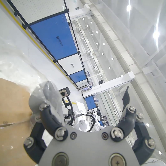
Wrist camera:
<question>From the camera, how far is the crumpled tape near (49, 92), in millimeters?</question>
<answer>Maybe 96 millimeters.</answer>
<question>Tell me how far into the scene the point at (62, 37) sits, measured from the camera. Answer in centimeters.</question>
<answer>231.5 centimeters.</answer>
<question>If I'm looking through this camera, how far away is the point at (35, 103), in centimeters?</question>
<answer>The point at (35, 103) sits about 8.4 centimeters away.</answer>
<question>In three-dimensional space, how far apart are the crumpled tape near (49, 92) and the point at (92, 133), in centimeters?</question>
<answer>Looks like 6.8 centimeters.</answer>
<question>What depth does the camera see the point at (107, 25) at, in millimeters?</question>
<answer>5884 millimeters, roughly.</answer>
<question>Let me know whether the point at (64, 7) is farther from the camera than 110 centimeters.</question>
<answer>Yep</answer>
